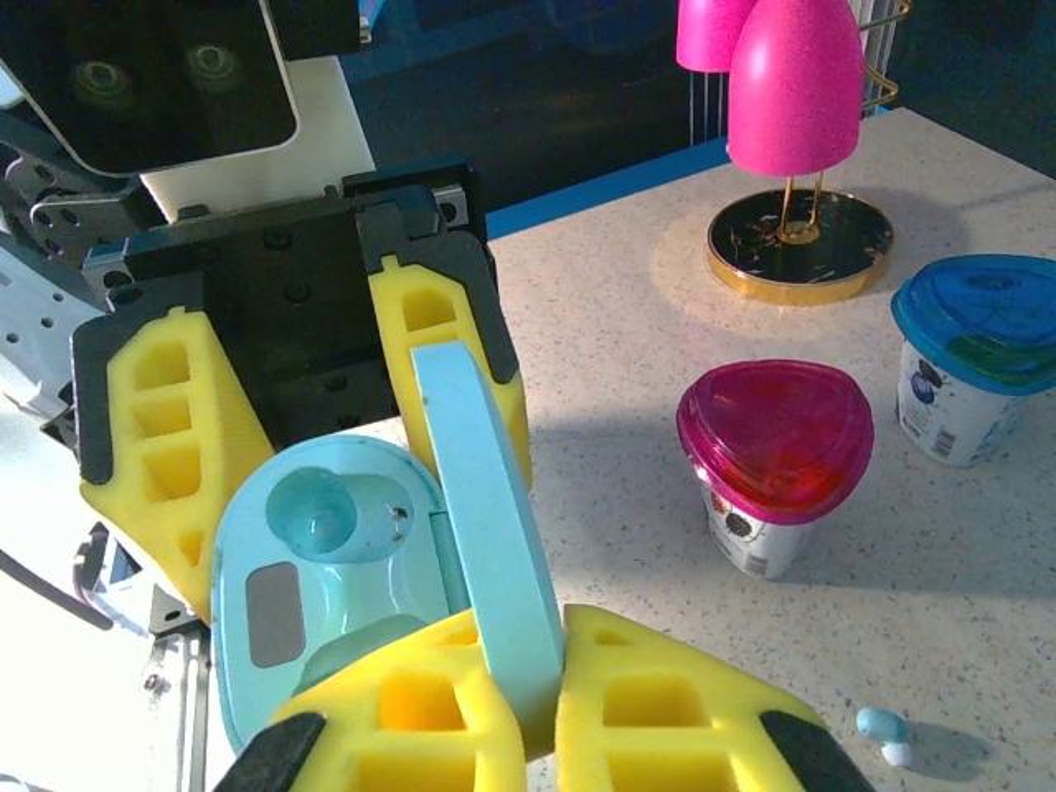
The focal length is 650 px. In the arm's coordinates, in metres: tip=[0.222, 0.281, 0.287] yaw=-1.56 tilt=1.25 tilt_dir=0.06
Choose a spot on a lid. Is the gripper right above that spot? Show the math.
Lid: pixel (495, 528)
Where the gripper would land: (540, 642)
Error right in the picture ≈ -0.001 m
Error up in the picture ≈ 0.001 m
Picture right, in the arm's axes = (cos(yaw), sin(yaw)) = (cos(-1.56), sin(-1.56)) = (0.011, -1.000)
Picture up, in the arm's axes = (-sin(yaw), cos(yaw)) = (1.000, 0.011)
Move = error right × picture right + error up × picture up = -0.001 × (0.011, -1.000) + 0.001 × (1.000, 0.011) = (0.001, 0.001) m
Target = tip + move = (0.222, 0.281) + (0.001, 0.001) = (0.223, 0.282) m
Distance to move = √(0.001² + 0.001²) = 0.001 m
Lined up (within 0.02 m)? 0.001 < 0.02, so yes
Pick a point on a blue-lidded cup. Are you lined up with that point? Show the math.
Blue-lidded cup: pixel (982, 355)
Where the gripper would land: (540, 642)
Error right in the picture ≈ 0.214 m
Error up in the picture ≈ 0.219 m
Picture right, in the arm's axes = (cos(yaw), sin(yaw)) = (cos(-1.56), sin(-1.56)) = (0.011, -1.000)
Picture up, in the arm's axes = (-sin(yaw), cos(yaw)) = (1.000, 0.011)
Move = error right × picture right + error up × picture up = 0.214 × (0.011, -1.000) + 0.219 × (1.000, 0.011) = (0.221, -0.212) m
Target = tip + move = (0.222, 0.281) + (0.221, -0.212) = (0.443, 0.069) m
Distance to move = √(0.221² + (-0.212)²) = 0.306 m
Lined up (within 0.02 m)? 0.306 ≥ 0.02, so no
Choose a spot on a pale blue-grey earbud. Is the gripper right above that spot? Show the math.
Pale blue-grey earbud: pixel (883, 731)
Where the gripper would land: (540, 642)
Error right in the picture ≈ 0.128 m
Error up in the picture ≈ 0.065 m, after correcting for the viewing angle (in raw pixels, the point is below the landing spot)
Picture right, in the arm's axes = (cos(yaw), sin(yaw)) = (cos(-1.56), sin(-1.56)) = (0.011, -1.000)
Picture up, in the arm's axes = (-sin(yaw), cos(yaw)) = (1.000, 0.011)
Move = error right × picture right + error up × picture up = 0.128 × (0.011, -1.000) + 0.065 × (1.000, 0.011) = (0.066, -0.127) m
Target = tip + move = (0.222, 0.281) + (0.066, -0.127) = (0.288, 0.154) m
Distance to move = √(0.066² + (-0.127)²) = 0.143 m
Lined up (within 0.02 m)? 0.143 ≥ 0.02, so no
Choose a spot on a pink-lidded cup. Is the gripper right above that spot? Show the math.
Pink-lidded cup: pixel (776, 454)
Where the gripper would land: (540, 642)
Error right in the picture ≈ 0.093 m
Error up in the picture ≈ 0.164 m
Picture right, in the arm's axes = (cos(yaw), sin(yaw)) = (cos(-1.56), sin(-1.56)) = (0.011, -1.000)
Picture up, in the arm's axes = (-sin(yaw), cos(yaw)) = (1.000, 0.011)
Move = error right × picture right + error up × picture up = 0.093 × (0.011, -1.000) + 0.164 × (1.000, 0.011) = (0.165, -0.091) m
Target = tip + move = (0.222, 0.281) + (0.165, -0.091) = (0.387, 0.190) m
Distance to move = √(0.165² + (-0.091)²) = 0.188 m
Lined up (within 0.02 m)? 0.188 ≥ 0.02, so no
